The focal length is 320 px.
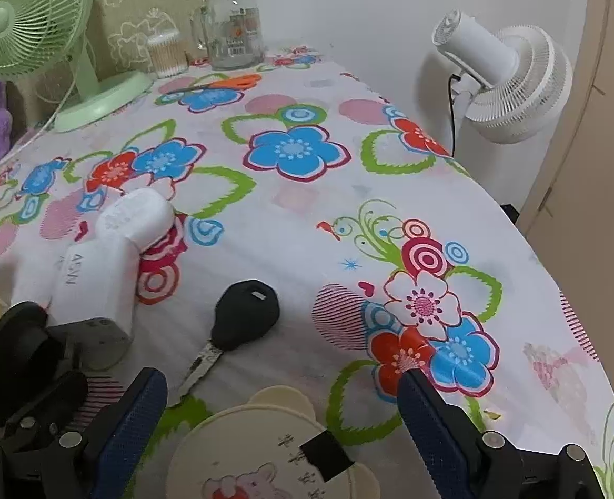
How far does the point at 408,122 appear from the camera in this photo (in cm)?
28.5

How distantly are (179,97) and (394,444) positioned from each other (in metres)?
0.42

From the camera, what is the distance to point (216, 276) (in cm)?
17.1

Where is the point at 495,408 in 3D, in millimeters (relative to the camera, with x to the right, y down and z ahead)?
(89, 69, 117)

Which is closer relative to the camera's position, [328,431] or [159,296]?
[328,431]

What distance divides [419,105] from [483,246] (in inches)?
26.06

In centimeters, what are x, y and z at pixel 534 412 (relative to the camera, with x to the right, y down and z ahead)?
(11.3, 7.4, 11.3)

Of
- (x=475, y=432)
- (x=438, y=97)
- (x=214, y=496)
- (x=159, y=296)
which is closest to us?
(x=475, y=432)

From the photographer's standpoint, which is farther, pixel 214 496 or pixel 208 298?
pixel 208 298

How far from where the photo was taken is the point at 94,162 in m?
0.27

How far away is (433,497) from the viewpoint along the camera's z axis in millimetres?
95

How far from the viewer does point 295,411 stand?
117 millimetres

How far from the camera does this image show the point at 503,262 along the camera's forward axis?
17.2 cm

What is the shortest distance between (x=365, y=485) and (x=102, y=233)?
19.4cm

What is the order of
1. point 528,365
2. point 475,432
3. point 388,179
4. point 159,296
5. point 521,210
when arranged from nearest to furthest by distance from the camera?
point 475,432 < point 528,365 < point 159,296 < point 388,179 < point 521,210

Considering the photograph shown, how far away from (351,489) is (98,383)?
13.0 centimetres

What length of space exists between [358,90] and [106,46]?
456mm

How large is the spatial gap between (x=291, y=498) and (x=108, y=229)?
176 millimetres

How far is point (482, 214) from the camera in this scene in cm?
20.0

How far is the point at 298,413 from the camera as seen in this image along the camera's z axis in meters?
0.12

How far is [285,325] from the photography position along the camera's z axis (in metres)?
0.15

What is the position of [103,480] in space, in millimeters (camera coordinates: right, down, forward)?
(-49, 56, 52)

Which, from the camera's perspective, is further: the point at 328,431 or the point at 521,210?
the point at 521,210
